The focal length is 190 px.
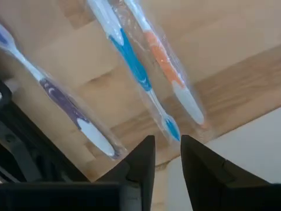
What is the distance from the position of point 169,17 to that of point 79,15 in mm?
72

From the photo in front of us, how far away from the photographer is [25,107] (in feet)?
0.65

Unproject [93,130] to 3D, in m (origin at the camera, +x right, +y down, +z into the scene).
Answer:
(-0.050, 0.026, 0.209)

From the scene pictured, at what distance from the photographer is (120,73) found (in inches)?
7.04

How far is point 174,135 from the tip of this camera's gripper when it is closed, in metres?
0.11

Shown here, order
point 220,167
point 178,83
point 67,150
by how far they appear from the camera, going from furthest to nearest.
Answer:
point 67,150 → point 178,83 → point 220,167

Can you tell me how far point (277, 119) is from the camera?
7.18 inches

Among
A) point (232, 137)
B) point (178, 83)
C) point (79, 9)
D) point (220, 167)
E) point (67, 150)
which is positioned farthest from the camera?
point (67, 150)

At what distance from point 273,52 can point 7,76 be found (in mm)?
244

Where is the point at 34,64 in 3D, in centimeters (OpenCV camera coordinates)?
(-9.4, -3.6, 17.5)

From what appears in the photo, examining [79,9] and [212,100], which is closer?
[79,9]

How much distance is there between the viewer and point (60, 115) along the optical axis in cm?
20.2

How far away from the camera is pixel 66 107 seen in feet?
0.64

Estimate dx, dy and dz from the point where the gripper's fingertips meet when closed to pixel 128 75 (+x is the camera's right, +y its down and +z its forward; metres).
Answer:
(-0.029, -0.048, 0.071)

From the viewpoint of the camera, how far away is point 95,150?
0.748ft

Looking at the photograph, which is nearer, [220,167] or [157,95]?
[220,167]

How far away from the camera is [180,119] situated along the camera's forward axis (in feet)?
0.67

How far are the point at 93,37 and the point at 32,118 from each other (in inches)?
4.38

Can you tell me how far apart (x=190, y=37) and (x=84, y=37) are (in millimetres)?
90

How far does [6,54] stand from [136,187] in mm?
180

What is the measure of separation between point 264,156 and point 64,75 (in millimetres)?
196

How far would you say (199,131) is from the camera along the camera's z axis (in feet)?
0.69

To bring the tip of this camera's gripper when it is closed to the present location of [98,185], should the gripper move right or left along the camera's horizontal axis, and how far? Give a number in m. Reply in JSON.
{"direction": "left", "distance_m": 0.025}

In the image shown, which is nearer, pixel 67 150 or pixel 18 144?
pixel 18 144

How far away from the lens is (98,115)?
20.2 cm

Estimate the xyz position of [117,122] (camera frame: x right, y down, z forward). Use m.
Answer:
(-0.024, 0.018, 0.206)

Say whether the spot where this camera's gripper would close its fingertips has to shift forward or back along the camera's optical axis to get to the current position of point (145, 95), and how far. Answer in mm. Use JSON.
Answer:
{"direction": "forward", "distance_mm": 81}
